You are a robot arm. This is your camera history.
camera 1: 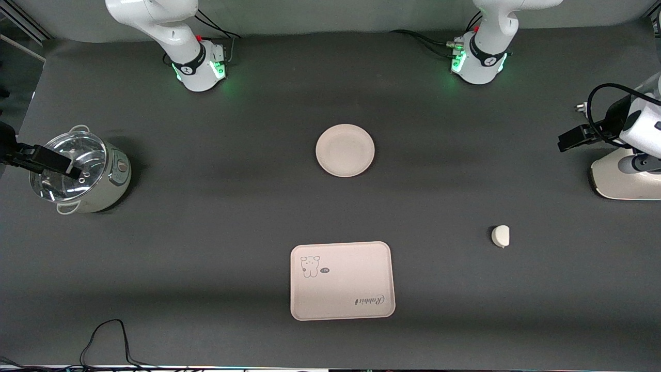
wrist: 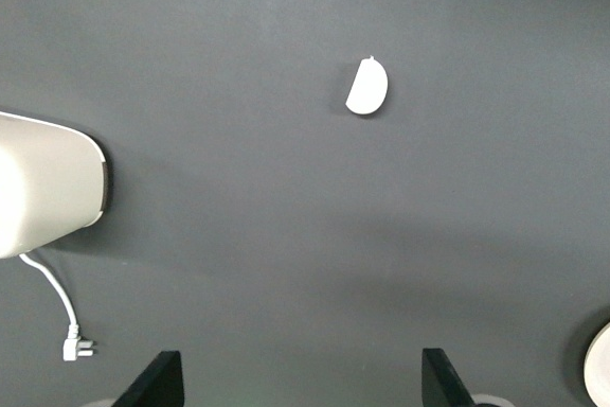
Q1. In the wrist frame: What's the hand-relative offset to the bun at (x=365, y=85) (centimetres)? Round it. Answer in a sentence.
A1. You'd move 5 cm to the right, 19 cm up and 34 cm forward.

